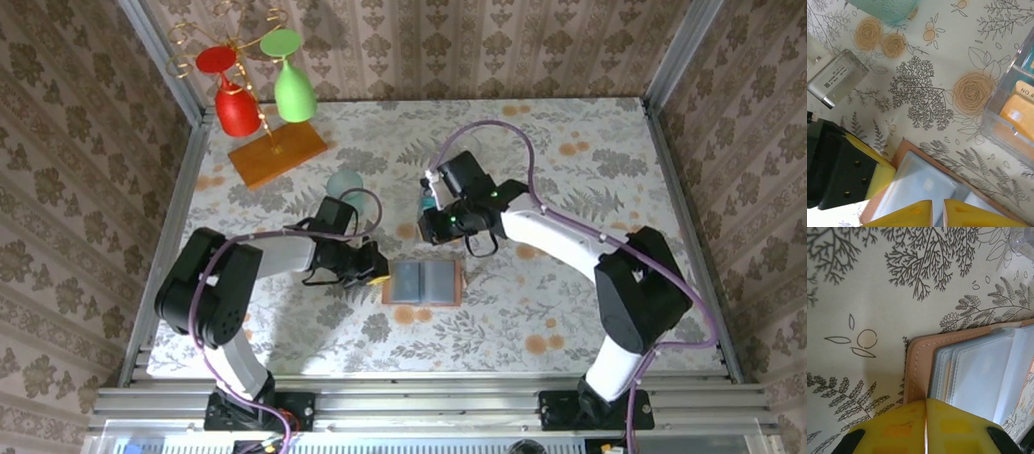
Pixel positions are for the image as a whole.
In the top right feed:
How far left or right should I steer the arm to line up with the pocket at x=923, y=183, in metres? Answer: Should be 0.012m left.
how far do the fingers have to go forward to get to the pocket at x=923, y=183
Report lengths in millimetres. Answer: Close to 88mm.
